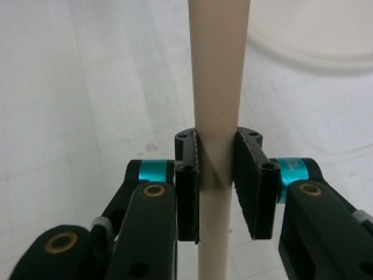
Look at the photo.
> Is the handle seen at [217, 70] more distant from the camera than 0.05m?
Yes.
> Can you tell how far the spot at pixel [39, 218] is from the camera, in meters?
The camera is 0.184m from the spot at pixel [39, 218].
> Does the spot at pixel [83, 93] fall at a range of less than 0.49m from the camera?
Yes.
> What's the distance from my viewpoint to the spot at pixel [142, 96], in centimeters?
It's about 21.6cm away.
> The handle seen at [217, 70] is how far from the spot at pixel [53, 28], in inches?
Roughly 9.5in.
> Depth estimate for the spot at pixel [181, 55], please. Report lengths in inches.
The spot at pixel [181, 55] sits about 9.0in away.
